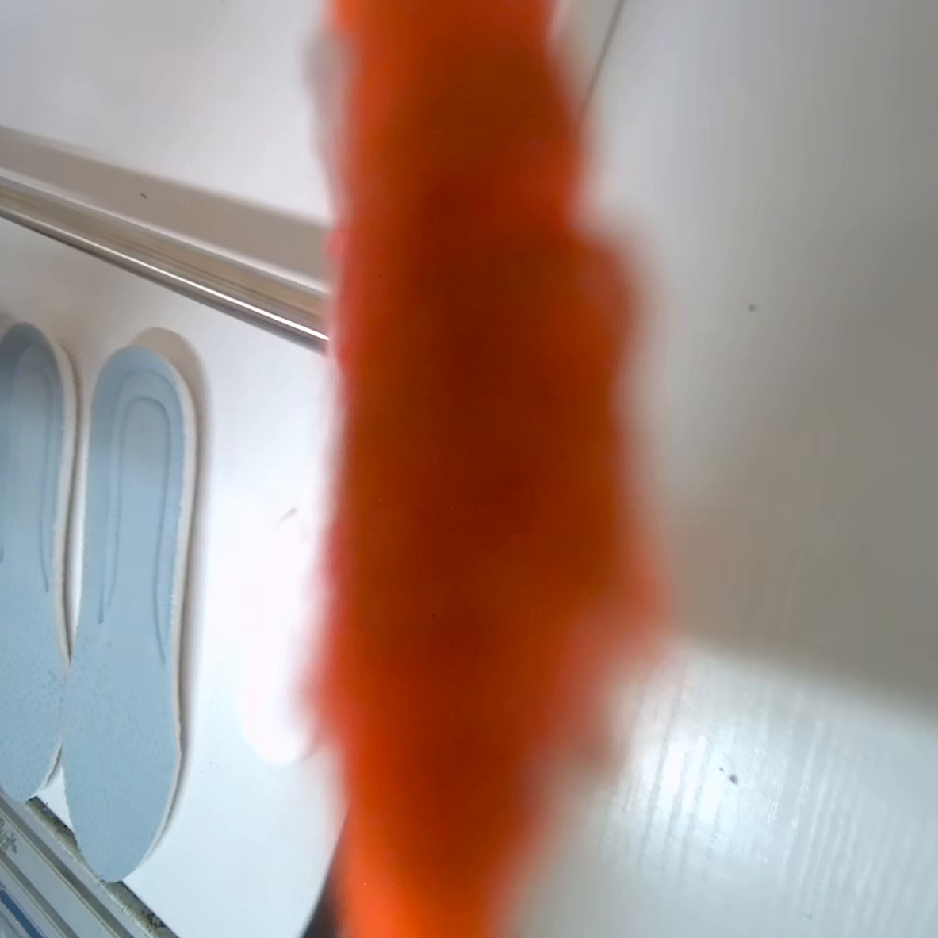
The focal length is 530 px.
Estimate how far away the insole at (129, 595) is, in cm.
23.7
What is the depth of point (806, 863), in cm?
13.1
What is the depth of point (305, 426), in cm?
19.8
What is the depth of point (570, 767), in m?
0.156
